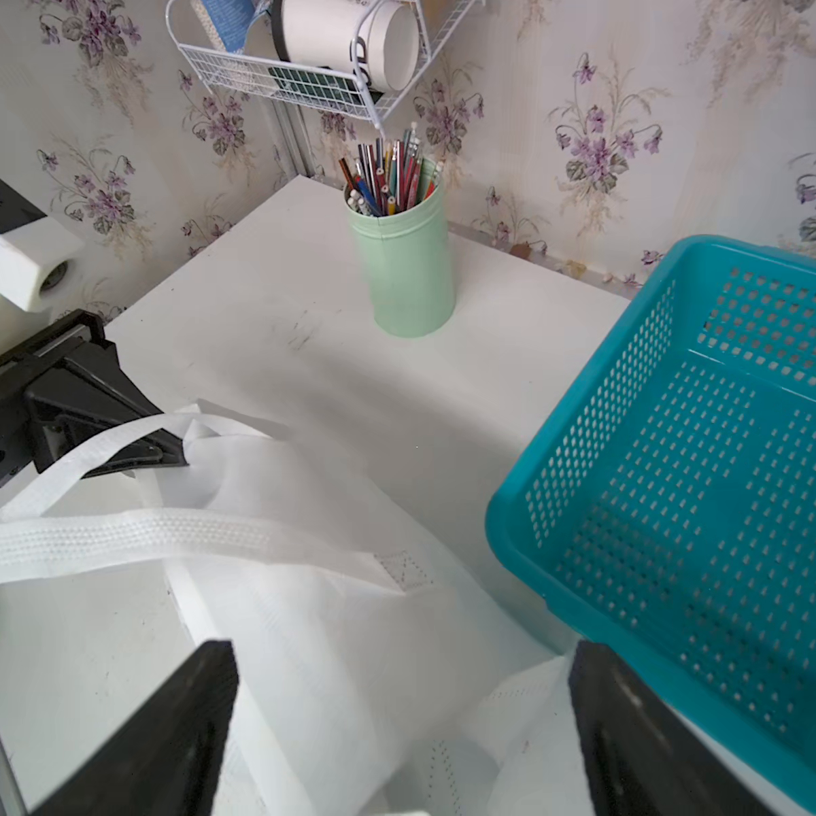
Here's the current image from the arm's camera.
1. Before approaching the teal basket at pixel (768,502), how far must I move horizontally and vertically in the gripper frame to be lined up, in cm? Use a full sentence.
In the tool frame, pointing the fingers straight at the teal basket at pixel (768,502) calls for a shift of 31.0cm right and 15.1cm down.
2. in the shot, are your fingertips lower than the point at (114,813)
No.
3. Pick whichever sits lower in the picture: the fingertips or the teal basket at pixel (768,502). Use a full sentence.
The fingertips are lower in the picture.
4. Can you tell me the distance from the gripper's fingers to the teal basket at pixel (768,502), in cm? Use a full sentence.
The gap between the jaw tips and the teal basket at pixel (768,502) is about 42.6cm.
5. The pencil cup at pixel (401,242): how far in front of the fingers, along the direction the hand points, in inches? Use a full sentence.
The approach-axis offset between the TCP and the pencil cup at pixel (401,242) is 16.2in.
